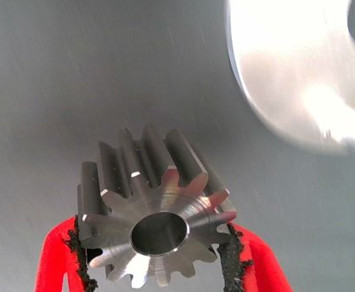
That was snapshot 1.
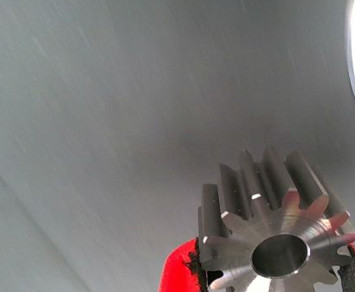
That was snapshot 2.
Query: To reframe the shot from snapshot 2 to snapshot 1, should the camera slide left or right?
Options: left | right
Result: right
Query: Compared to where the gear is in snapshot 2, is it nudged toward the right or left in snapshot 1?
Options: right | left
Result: left
